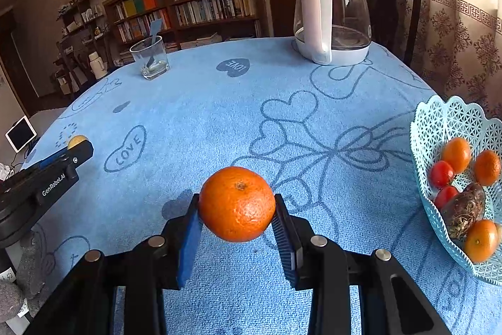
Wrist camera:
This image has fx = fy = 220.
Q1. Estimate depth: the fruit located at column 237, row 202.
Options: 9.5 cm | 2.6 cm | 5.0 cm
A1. 9.5 cm

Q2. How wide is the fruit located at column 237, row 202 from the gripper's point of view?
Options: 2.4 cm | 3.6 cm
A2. 3.6 cm

